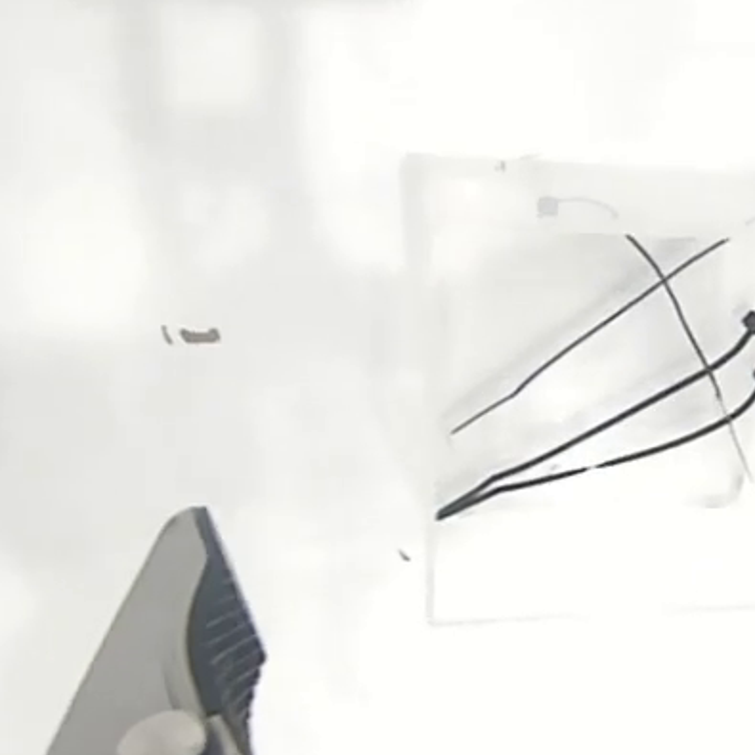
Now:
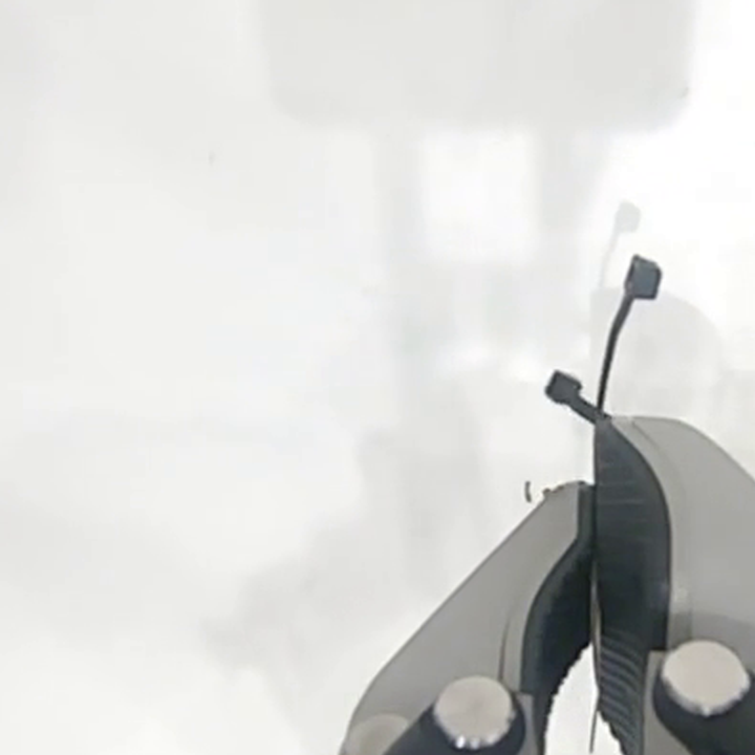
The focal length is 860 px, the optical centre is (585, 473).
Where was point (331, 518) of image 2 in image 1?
out of view
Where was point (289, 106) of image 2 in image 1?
out of view
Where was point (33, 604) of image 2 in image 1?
out of view
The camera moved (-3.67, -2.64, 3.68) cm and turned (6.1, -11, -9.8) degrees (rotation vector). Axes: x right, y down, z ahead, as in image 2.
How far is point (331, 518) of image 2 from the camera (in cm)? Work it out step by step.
In image 1: out of view, so can't triangulate
Estimated depth ~ 17.4 cm
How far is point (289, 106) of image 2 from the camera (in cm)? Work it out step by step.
In image 1: out of view, so can't triangulate
Estimated depth ~ 14.0 cm
